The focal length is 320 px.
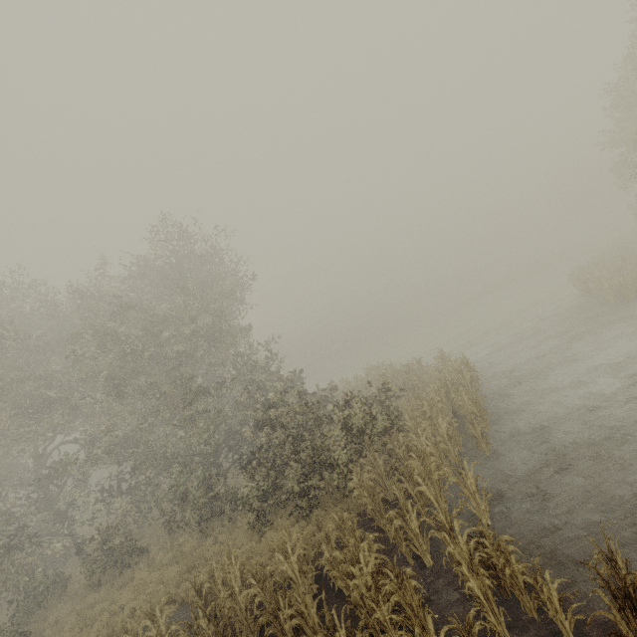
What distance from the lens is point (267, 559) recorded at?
1055cm

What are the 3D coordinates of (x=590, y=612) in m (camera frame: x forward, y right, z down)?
(5.29, 4.52, 4.89)

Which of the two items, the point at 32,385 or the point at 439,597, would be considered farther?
the point at 32,385

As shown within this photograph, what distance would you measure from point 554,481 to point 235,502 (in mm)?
12724

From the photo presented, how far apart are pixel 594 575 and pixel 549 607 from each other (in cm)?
144

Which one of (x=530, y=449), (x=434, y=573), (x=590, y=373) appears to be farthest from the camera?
(x=590, y=373)

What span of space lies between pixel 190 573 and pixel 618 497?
1387 centimetres

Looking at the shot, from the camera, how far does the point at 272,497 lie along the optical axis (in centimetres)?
1309

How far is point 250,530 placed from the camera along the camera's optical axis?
12.5m

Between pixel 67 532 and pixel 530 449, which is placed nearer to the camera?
pixel 530 449

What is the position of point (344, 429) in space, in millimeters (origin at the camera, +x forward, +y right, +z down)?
(12031, 996, 4192)

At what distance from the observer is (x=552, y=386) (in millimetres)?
13375

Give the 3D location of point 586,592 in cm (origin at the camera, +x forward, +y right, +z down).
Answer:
(560, 471, 482)

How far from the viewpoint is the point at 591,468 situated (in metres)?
8.23

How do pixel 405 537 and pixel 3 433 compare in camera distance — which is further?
pixel 3 433

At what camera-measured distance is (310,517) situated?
11609 millimetres

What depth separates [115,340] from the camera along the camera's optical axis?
1419cm

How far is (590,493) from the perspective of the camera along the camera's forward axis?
297 inches

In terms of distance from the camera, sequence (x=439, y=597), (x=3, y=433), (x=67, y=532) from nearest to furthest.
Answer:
(x=439, y=597)
(x=3, y=433)
(x=67, y=532)

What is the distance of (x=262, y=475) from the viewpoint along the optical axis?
1302 centimetres

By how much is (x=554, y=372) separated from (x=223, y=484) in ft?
54.4

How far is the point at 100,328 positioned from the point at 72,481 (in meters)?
15.7

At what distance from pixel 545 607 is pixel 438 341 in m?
32.0
